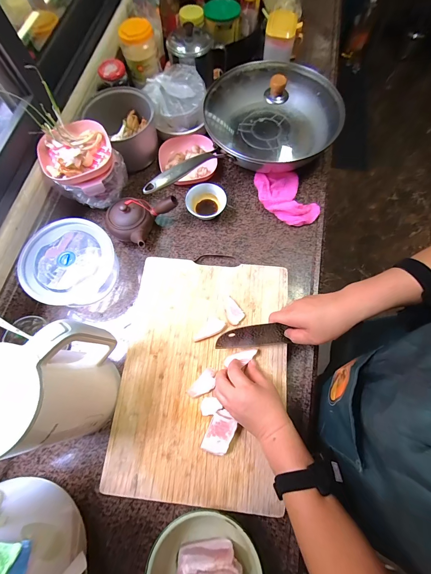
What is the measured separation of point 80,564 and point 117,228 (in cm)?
56.5

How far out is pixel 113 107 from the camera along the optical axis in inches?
26.21

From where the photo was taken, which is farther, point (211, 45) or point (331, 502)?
point (211, 45)

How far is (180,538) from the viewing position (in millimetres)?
455

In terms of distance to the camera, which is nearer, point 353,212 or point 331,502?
point 331,502

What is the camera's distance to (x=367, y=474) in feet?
1.00

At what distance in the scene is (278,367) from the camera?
49.8cm

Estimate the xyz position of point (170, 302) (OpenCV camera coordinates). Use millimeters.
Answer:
(-94, 32, 557)

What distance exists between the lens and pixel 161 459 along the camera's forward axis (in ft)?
1.52

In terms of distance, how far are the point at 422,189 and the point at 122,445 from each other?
207.2 centimetres

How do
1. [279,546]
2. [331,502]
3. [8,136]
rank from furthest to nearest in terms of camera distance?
[8,136] → [279,546] → [331,502]

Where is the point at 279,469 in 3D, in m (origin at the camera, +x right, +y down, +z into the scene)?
(0.089, 0.252, 0.364)

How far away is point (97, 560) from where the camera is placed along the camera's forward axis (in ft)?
1.40

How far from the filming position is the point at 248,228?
2.063ft

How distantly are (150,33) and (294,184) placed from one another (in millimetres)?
547

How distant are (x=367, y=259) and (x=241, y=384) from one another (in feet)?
4.41

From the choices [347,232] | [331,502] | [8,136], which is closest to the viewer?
[331,502]

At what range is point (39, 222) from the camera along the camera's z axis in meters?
0.56

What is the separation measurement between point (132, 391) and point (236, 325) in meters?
0.23

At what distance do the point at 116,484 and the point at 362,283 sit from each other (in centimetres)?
51.4

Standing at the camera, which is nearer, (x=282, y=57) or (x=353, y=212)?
(x=282, y=57)

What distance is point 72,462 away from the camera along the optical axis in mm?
480

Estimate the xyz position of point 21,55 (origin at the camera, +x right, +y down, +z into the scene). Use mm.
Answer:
(-357, -427, 487)
